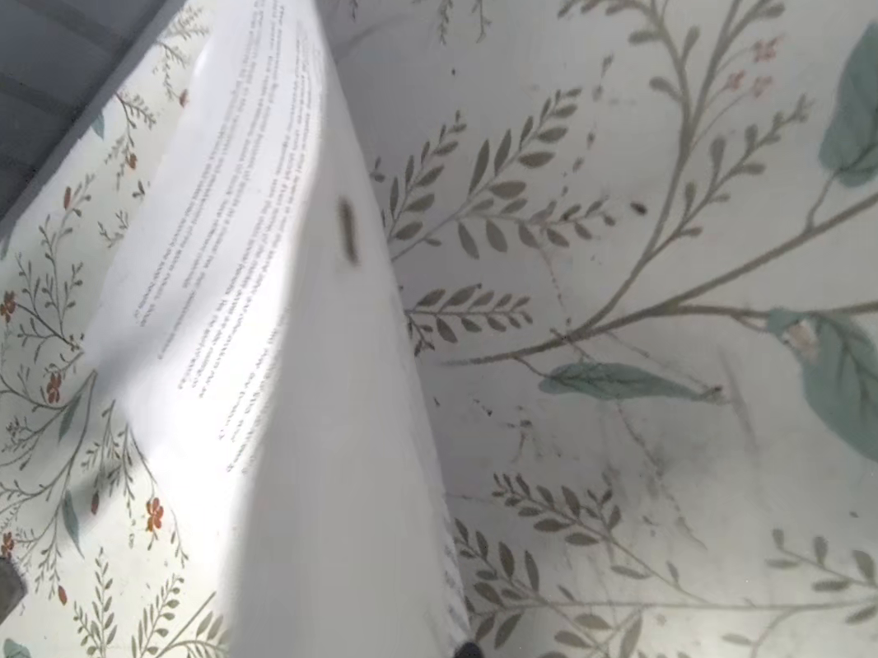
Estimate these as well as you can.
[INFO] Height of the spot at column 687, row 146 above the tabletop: 0.0 in
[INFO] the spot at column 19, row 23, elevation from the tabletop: 0.9 in
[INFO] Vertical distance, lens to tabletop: 5.4 in
